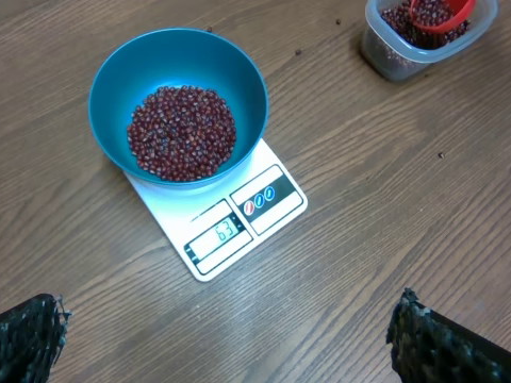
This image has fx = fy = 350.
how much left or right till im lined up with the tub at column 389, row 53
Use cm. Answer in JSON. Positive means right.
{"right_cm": 19.7}
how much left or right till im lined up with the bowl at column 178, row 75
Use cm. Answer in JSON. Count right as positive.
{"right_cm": -5.9}
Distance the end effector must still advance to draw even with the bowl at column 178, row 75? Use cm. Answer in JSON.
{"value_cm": 33.7}
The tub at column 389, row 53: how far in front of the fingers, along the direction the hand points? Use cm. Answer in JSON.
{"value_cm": 38.8}
